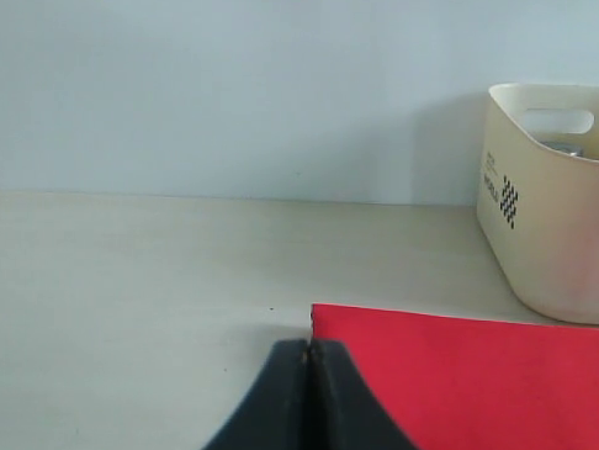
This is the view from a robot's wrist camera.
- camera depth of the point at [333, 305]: 0.50 metres
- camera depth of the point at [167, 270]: 0.56 metres
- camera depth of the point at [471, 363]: 0.43 metres
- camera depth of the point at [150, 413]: 0.40 metres
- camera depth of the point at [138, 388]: 0.42 metres
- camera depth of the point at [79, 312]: 0.49 metres
